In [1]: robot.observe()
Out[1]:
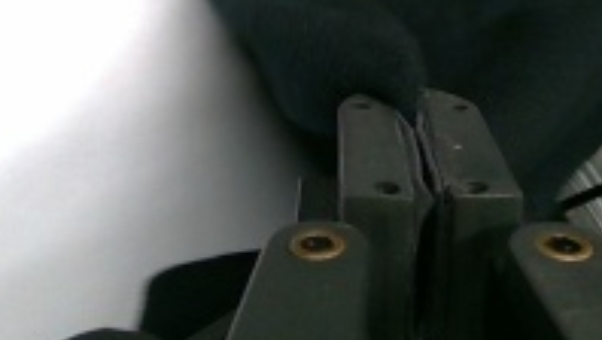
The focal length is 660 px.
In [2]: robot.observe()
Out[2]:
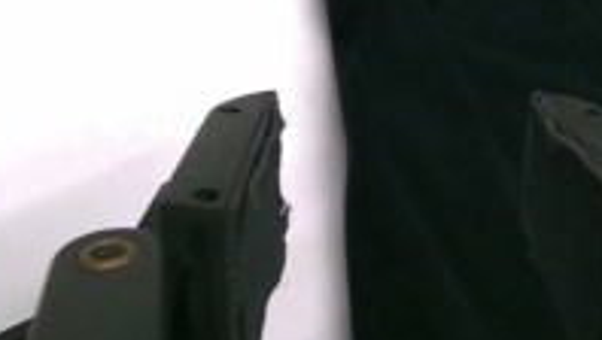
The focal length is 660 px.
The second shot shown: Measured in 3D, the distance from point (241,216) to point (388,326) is 10 cm.
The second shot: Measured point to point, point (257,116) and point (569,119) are 5 cm apart.
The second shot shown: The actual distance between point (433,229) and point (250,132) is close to 11 cm.
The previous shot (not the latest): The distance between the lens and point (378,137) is 10 cm.
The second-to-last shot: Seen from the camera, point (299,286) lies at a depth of 7 cm.
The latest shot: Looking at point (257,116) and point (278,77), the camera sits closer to point (257,116).
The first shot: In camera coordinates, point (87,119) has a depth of 22 cm.
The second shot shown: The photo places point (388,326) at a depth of 17 cm.
